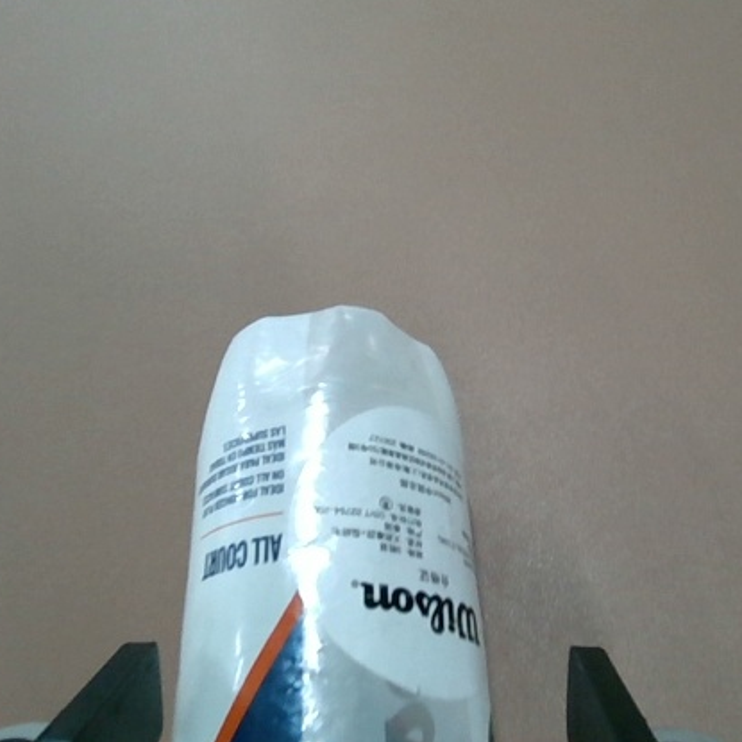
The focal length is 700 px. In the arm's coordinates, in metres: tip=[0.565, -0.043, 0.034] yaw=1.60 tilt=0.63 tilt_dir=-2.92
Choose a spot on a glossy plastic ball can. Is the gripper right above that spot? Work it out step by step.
Glossy plastic ball can: at (340, 598)
Going straight down, the gripper lands at: (364, 686)
Error right in the image ≈ 0.003 m
Error up in the image ≈ 0.010 m
Image right, in the arm's axes = (cos(yaw), sin(yaw)) = (cos(1.60), sin(1.60)) = (-0.029, 1.000)
Image up, in the arm's axes = (-sin(yaw), cos(yaw)) = (-1.000, -0.029)
Move = error right × image right + error up × image up = 0.003 × (-0.029, 1.000) + 0.010 × (-1.000, -0.029) = (-0.010, 0.003) m
Goal = tip + move = (0.565, -0.043) + (-0.010, 0.003) = (0.555, -0.040) m
Distance to move = √((-0.010)² + 0.003²) = 0.010 m
Lined up (within 0.02 m)? 0.010 < 0.02, so yes
